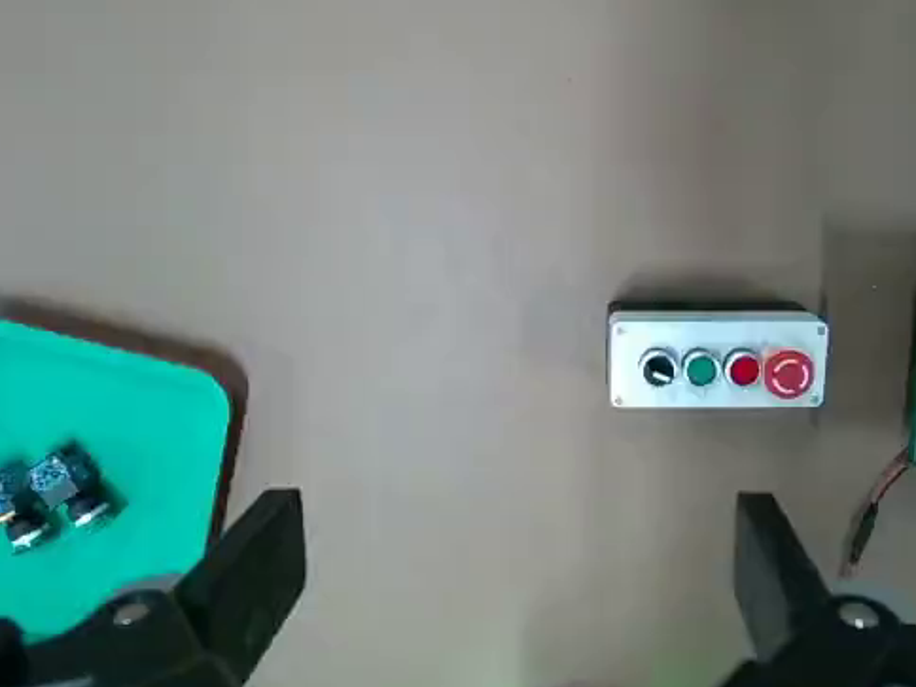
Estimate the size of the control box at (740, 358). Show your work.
Physical size ≈ 17.1 cm
Endpoints: (608, 358), (826, 358)
Apparent size = 826 - 608 = 218 px
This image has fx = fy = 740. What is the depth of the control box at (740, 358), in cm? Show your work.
Depth = focal length · physical size / apparent size = 740 · 17.1 / 218 = 58.0 cm
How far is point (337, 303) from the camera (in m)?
0.640
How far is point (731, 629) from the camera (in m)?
0.699
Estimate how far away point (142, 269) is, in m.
0.635
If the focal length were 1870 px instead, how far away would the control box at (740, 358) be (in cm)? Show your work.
Depth = focal length · physical size / apparent size = 1870 · 17.1 / 218 = 146.7 cm
